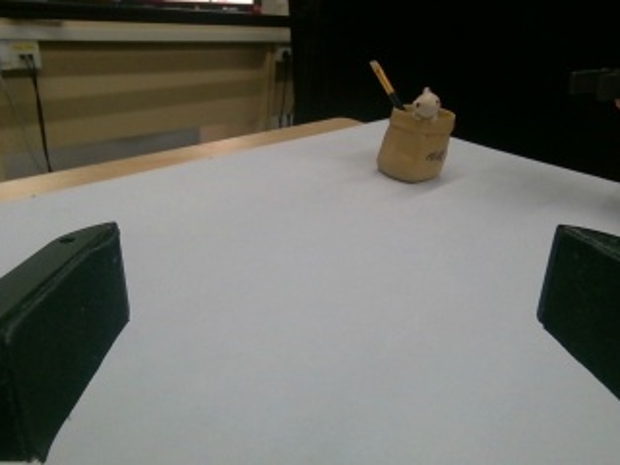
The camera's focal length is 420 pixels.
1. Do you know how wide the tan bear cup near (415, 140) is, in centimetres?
~7.3 cm
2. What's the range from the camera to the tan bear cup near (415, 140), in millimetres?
~479 mm
